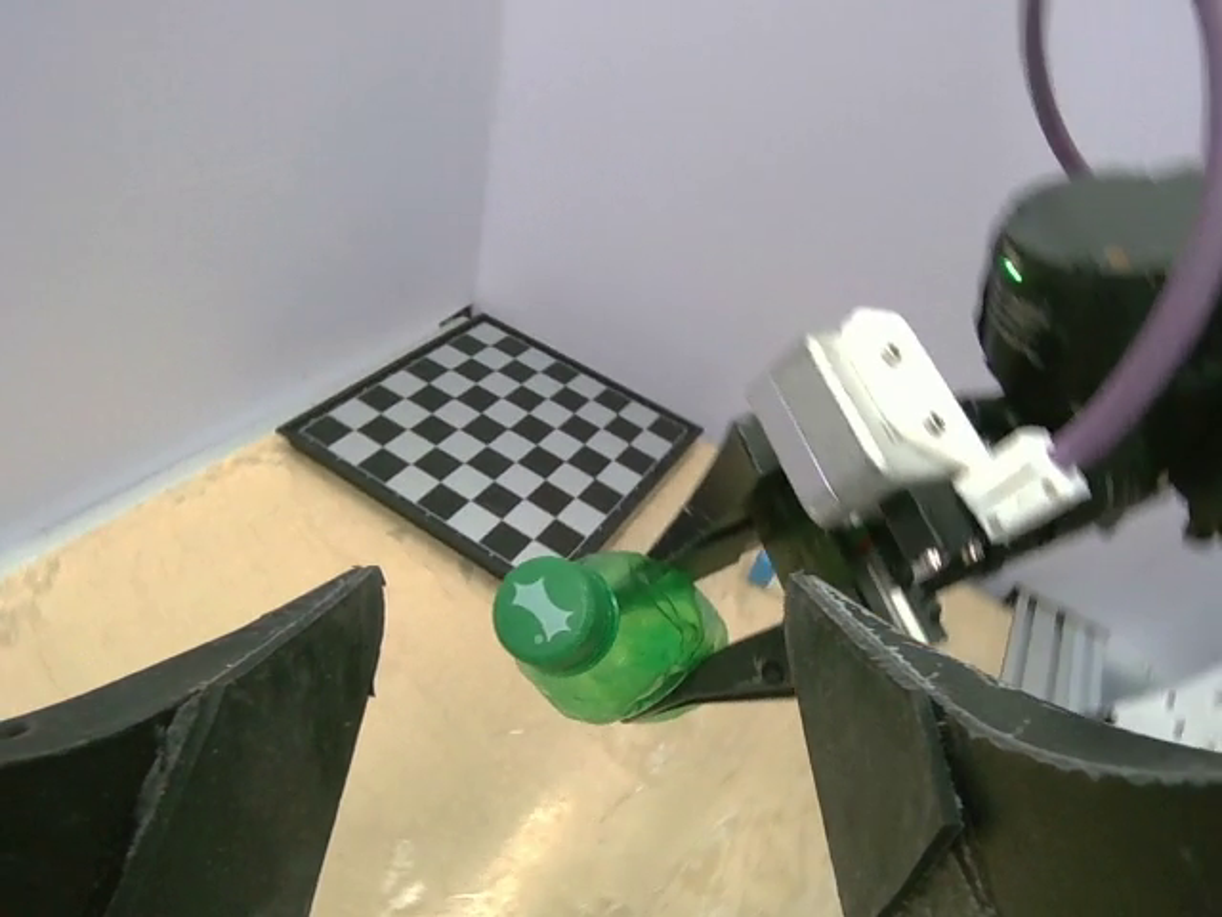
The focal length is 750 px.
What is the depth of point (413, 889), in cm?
45.9
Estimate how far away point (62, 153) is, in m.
0.482
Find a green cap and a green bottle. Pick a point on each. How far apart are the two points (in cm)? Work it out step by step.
Green cap: at (554, 606), depth ≈ 19.8 cm
Green bottle: at (608, 629), depth ≈ 21.3 cm
Difference in the image plane ≈ 1.7 cm
Depth difference = 21.3 − 19.8 = 1.5 cm
Straight-line distance = √(difference in the image plane² + depth difference²) = √(1.7² + 1.5²) = 2.3 cm
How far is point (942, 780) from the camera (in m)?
0.078
